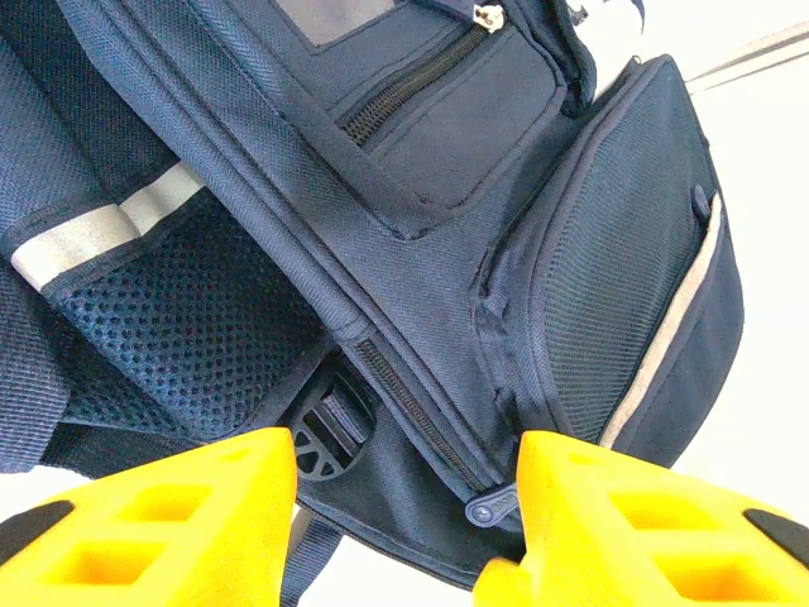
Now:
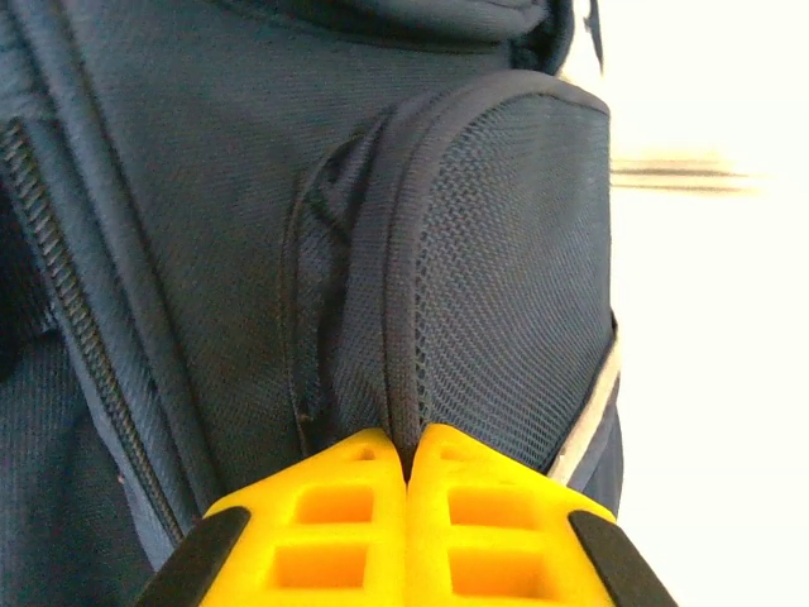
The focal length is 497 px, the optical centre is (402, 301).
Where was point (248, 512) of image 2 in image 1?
on the gripper
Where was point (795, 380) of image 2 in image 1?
out of view
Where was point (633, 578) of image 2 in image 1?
on the gripper
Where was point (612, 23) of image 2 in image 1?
out of view
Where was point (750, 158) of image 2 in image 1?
out of view
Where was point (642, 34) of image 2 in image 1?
out of view
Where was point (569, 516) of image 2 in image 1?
on the gripper
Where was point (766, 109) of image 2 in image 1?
out of view
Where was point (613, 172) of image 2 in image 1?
[714, 73]
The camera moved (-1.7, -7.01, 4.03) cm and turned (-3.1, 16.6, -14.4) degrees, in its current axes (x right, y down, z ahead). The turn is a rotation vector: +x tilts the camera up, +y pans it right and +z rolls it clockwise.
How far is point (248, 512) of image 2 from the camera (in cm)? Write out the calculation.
Match in image 1: it moves with the camera, so can't triangulate
Depth: about 6.3 cm
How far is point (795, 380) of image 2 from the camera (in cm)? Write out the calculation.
Match in image 1: out of view, so can't triangulate
Depth: about 54.0 cm
